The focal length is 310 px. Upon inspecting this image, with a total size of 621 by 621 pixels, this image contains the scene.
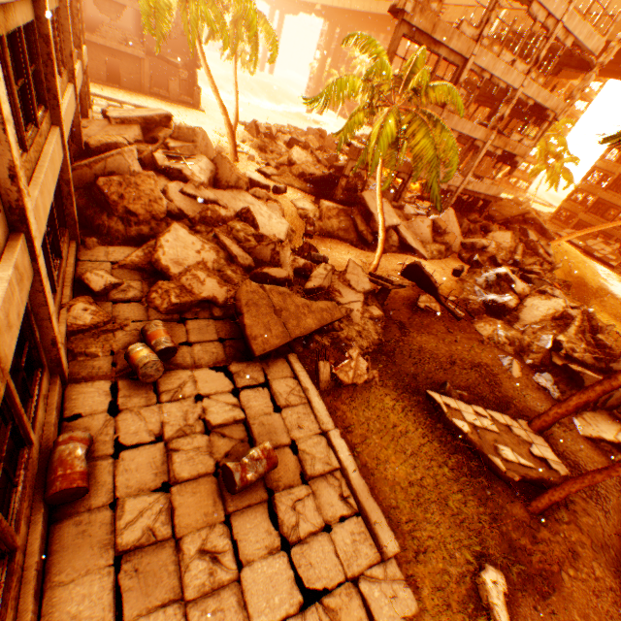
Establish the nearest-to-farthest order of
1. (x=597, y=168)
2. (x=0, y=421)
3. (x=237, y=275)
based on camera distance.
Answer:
1. (x=0, y=421)
2. (x=237, y=275)
3. (x=597, y=168)

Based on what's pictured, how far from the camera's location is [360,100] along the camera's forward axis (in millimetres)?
59125

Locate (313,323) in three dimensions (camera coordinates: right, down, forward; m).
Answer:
(0.10, 0.40, 9.52)

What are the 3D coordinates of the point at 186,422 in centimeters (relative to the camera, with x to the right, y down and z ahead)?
(-259, 234, 649)

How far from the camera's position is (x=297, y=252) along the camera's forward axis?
49.2 ft

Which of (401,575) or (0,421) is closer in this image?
(0,421)

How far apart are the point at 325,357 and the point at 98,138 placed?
37.2 ft

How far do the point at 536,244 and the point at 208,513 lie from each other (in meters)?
25.8

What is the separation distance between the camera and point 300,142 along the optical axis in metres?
25.4

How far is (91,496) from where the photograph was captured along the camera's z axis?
16.6 ft

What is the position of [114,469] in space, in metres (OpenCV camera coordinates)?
(-3.46, 2.81, 5.49)

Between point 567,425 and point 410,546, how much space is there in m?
9.04

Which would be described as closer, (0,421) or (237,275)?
(0,421)

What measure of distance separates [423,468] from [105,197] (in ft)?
39.5

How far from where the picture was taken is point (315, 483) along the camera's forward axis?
6379 millimetres

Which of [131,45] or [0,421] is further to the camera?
[131,45]

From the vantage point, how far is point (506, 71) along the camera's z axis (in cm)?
1759

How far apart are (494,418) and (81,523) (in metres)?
11.1

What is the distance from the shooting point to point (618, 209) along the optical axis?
3809 centimetres

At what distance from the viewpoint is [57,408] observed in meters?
5.70

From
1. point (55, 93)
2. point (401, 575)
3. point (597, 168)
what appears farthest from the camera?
point (597, 168)

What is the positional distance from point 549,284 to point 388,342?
13.3m

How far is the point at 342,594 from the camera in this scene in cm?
514
